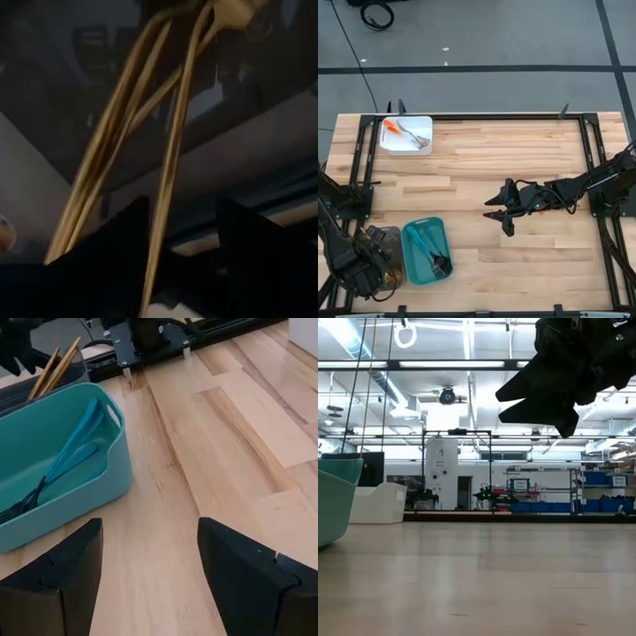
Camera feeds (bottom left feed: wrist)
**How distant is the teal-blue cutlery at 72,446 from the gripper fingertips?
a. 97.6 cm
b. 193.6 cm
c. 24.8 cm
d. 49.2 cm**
c

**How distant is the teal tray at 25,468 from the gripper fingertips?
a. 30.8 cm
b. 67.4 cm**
a

